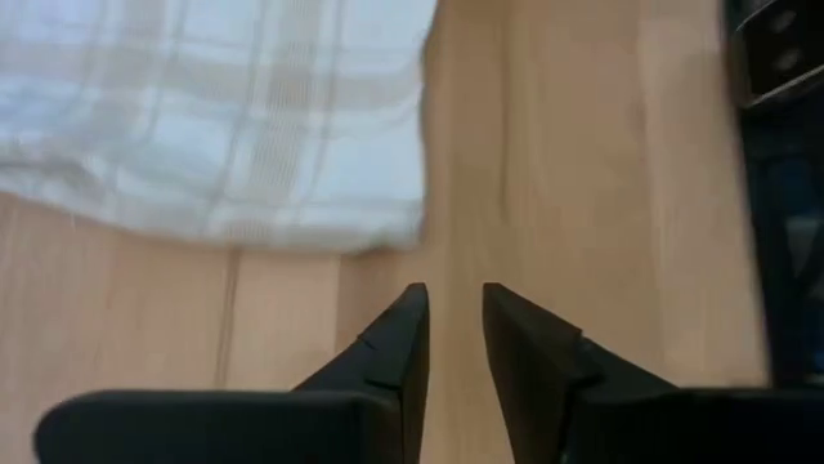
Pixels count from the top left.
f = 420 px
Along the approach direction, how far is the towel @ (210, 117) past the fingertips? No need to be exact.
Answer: 88 millimetres
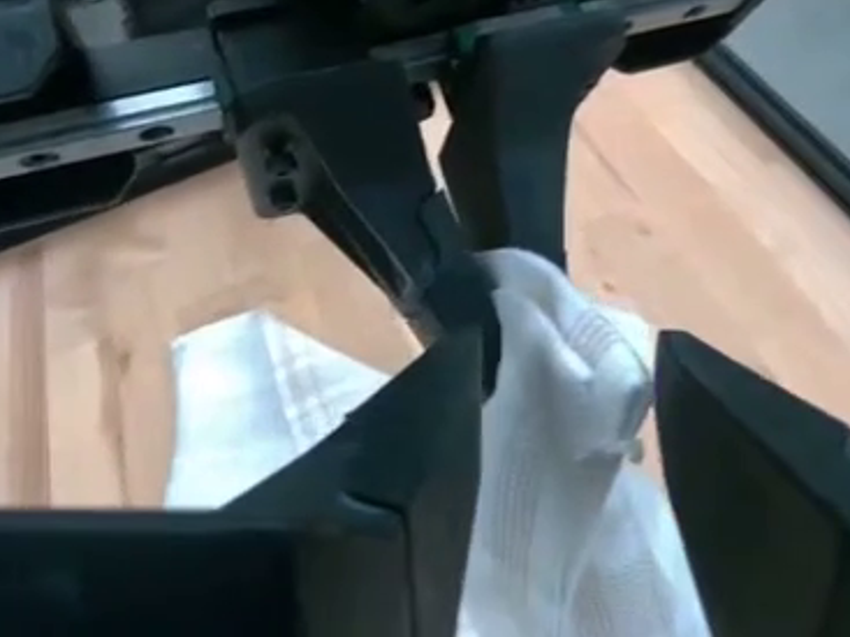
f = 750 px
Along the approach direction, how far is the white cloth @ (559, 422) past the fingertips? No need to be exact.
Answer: 10 millimetres
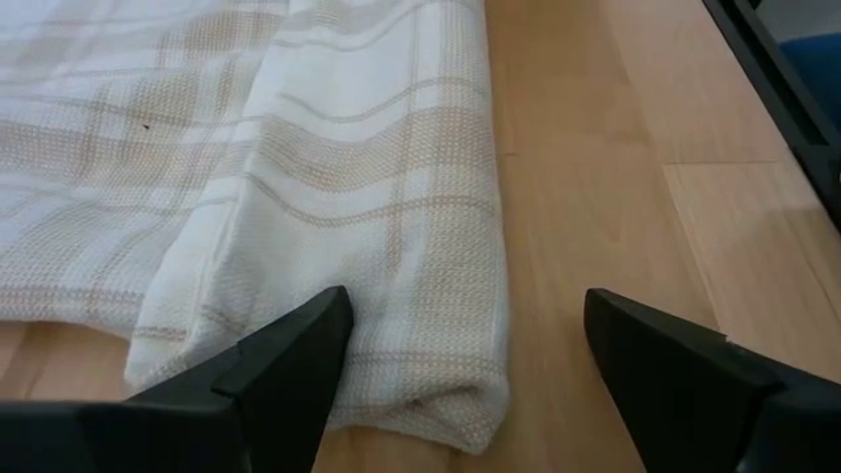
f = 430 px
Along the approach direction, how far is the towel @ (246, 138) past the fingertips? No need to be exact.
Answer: 37 millimetres
